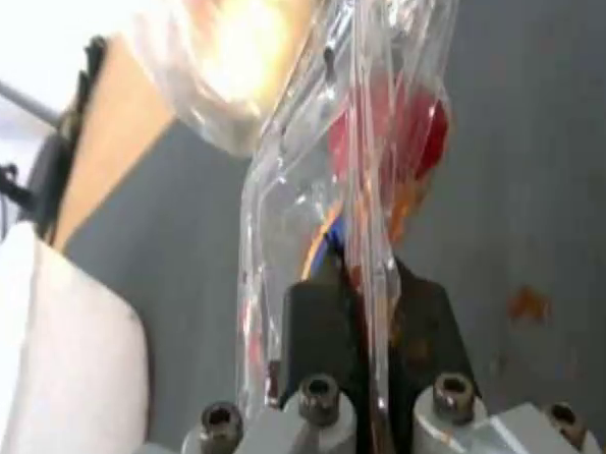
Q1. What is the distance between the tray at 351,162 and pixel 62,116, measured point to point (cm)?
A1. 83.2cm

Q2. What is the distance between pixel 190,405 and pixel 529,220, measured point to point (cm)?
A2. 19.9cm

Q3. What is the distance between pixel 356,353 and pixel 140,159, measured point to point (cm)?
A3. 41.2cm

Q4. What is the distance between pixel 229,113 and pixel 352,149, measured point to point (cm)?
A4. 16.1cm

